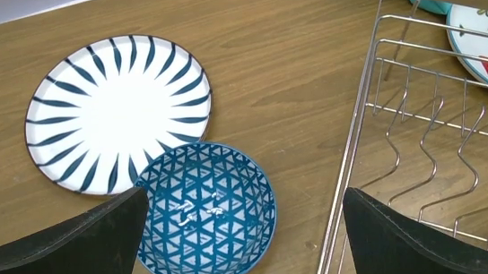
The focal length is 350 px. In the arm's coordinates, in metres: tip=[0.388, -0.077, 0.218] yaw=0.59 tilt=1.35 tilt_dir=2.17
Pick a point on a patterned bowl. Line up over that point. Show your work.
Patterned bowl: at (212, 218)
Where the gripper would land: (253, 255)
Gap right in the image: about -0.040 m
Gap up in the image: about 0.040 m
Image right, in the arm's axes = (cos(yaw), sin(yaw)) = (cos(0.59), sin(0.59)) = (0.831, 0.556)
Image up, in the arm's axes = (-sin(yaw), cos(yaw)) = (-0.556, 0.831)
Move = gap right * image right + gap up * image up = -0.040 * (0.831, 0.556) + 0.040 * (-0.556, 0.831) = (-0.055, 0.011) m
New position = tip + move = (0.388, -0.077) + (-0.055, 0.011) = (0.333, -0.066) m
Distance to move = sqrt((-0.055)^2 + 0.011^2) = 0.056 m
Lined up before moving (within 0.02 m)? 0.056 >= 0.02, so no
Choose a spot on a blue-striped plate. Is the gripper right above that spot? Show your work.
Blue-striped plate: at (126, 100)
Where the gripper would land: (253, 255)
Gap right in the image: about -0.148 m
Gap up in the image: about 0.181 m
Image right, in the arm's axes = (cos(yaw), sin(yaw)) = (cos(0.59), sin(0.59)) = (0.831, 0.556)
Image up, in the arm's axes = (-sin(yaw), cos(yaw)) = (-0.556, 0.831)
Move = gap right * image right + gap up * image up = -0.148 * (0.831, 0.556) + 0.181 * (-0.556, 0.831) = (-0.224, 0.068) m
New position = tip + move = (0.388, -0.077) + (-0.224, 0.068) = (0.164, -0.009) m
Distance to move = sqrt((-0.224)^2 + 0.068^2) = 0.234 m
Lined up (within 0.02 m)? 0.234 >= 0.02, so no
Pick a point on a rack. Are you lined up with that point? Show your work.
Rack: at (439, 147)
Where the gripper would land: (253, 255)
Gap right in the image: about 0.196 m
Gap up in the image: about 0.123 m
Image right, in the arm's axes = (cos(yaw), sin(yaw)) = (cos(0.59), sin(0.59)) = (0.831, 0.556)
Image up, in the arm's axes = (-sin(yaw), cos(yaw)) = (-0.556, 0.831)
Move = gap right * image right + gap up * image up = 0.196 * (0.831, 0.556) + 0.123 * (-0.556, 0.831) = (0.094, 0.211) m
New position = tip + move = (0.388, -0.077) + (0.094, 0.211) = (0.482, 0.134) m
Distance to move = sqrt(0.094^2 + 0.211^2) = 0.231 m
Lined up (within 0.02 m)? 0.231 >= 0.02, so no
